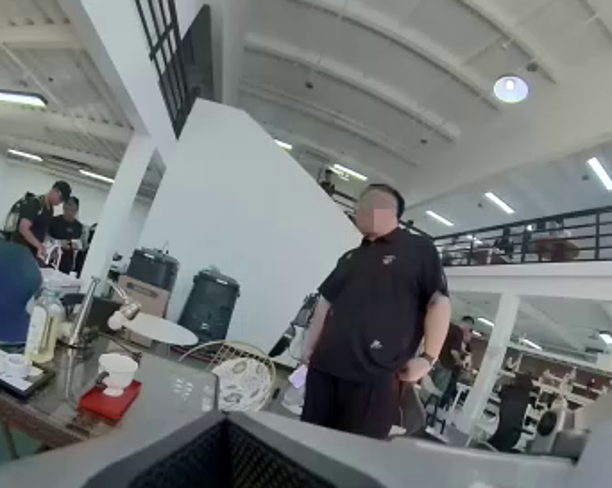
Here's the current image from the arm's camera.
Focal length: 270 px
### Tell me the distance from the camera to the cup near (119, 372). (in centimetres) Just the number.
50

### Tell me the distance from the camera to the spot at pixel (224, 420). (in centimetres) Just the number.
9

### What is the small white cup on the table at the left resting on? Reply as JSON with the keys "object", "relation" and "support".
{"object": "white cup", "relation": "on", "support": "flat red square"}

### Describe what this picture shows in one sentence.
A man in dark clothes stands beside tables in a large white indoor space with an upper level behind a railing, while other people are busy in the background.

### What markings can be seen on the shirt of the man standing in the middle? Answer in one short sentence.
His black shirt has small light-coloured logos on it.

